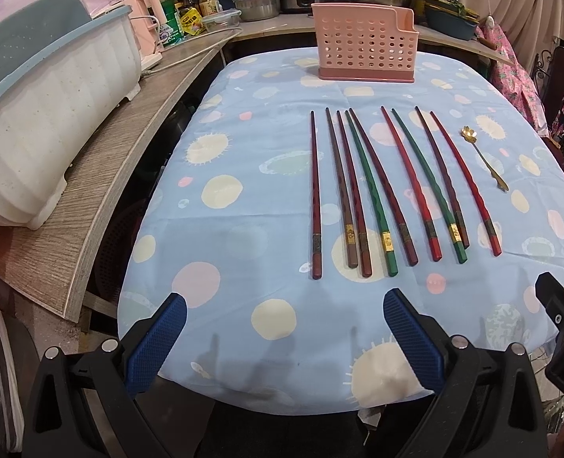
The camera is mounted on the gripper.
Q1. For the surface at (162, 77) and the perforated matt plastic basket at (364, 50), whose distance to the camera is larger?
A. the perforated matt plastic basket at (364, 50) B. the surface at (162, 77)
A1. B. the surface at (162, 77)

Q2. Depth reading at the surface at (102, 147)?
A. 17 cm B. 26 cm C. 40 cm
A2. B. 26 cm

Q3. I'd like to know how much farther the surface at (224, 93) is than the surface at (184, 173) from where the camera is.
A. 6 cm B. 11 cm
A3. B. 11 cm

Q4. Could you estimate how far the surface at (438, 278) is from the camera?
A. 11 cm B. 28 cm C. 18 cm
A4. C. 18 cm

